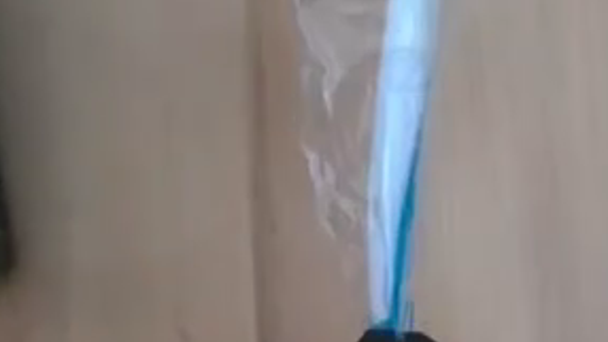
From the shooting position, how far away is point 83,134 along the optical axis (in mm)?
180

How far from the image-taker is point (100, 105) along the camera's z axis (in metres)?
0.18

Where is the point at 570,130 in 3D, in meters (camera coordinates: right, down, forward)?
(0.064, -0.010, 0.165)

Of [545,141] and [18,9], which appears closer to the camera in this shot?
[545,141]

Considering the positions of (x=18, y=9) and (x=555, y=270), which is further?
(x=18, y=9)

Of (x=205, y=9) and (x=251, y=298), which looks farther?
(x=205, y=9)

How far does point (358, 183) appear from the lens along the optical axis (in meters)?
0.17

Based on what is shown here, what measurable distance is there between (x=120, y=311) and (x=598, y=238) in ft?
0.38

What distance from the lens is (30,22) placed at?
0.627 ft

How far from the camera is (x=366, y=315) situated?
0.16 m

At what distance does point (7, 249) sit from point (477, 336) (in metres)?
0.11

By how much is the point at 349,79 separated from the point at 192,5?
0.152 ft

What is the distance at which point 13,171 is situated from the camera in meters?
0.18

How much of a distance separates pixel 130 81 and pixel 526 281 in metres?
0.11

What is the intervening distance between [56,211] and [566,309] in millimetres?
126

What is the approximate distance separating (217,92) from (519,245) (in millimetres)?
84

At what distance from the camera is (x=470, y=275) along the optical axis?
15.9cm

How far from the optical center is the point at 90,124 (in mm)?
181

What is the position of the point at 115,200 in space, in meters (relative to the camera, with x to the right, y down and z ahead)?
(-0.047, 0.008, 0.174)

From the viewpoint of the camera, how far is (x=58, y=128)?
0.18m

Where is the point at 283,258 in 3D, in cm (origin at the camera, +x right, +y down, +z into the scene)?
(-0.5, 2.1, 16.5)
